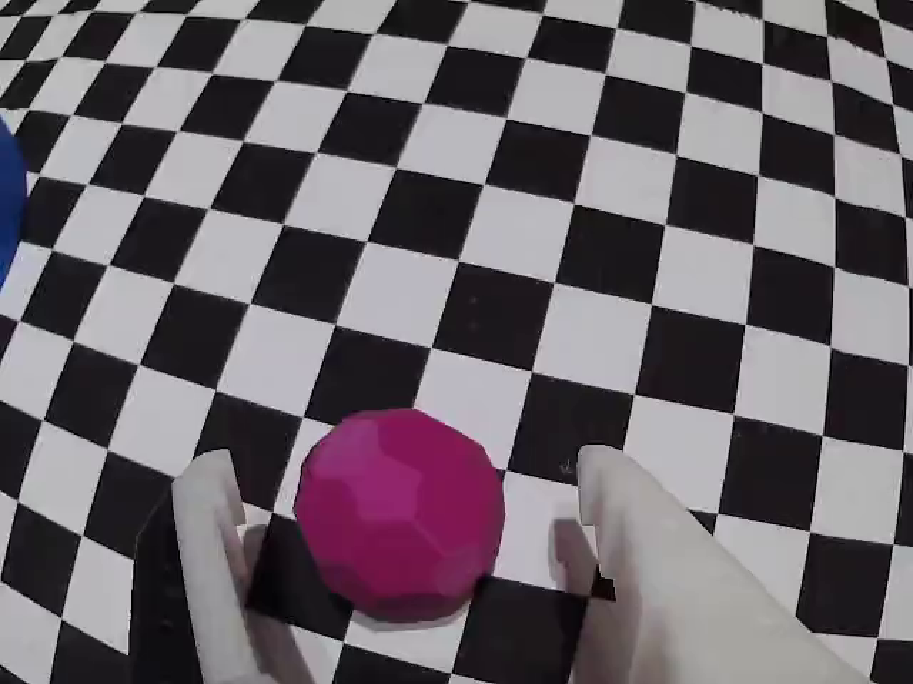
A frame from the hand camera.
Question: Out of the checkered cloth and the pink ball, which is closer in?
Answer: the pink ball

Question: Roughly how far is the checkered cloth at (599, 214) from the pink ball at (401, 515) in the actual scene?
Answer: 8.6 centimetres

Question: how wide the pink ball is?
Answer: 3.2 centimetres

